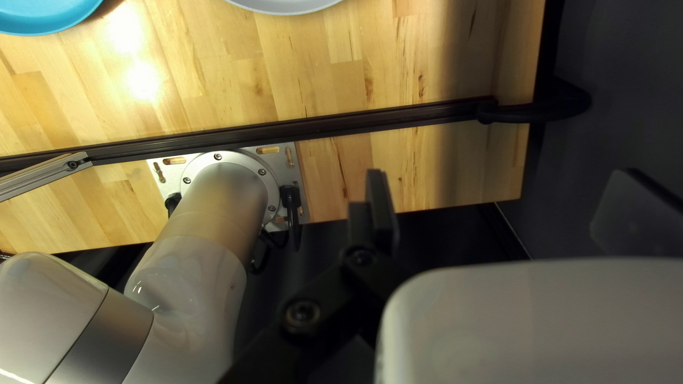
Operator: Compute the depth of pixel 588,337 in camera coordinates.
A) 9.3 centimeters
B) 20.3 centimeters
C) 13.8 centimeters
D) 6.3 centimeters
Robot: D
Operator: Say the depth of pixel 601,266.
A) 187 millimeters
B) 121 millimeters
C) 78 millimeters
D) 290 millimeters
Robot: C
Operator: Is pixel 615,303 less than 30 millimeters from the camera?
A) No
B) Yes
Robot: A
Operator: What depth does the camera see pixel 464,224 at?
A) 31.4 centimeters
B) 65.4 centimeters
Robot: B
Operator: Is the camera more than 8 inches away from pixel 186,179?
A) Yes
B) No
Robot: A
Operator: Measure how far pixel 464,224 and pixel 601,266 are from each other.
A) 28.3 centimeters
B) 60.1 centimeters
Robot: B
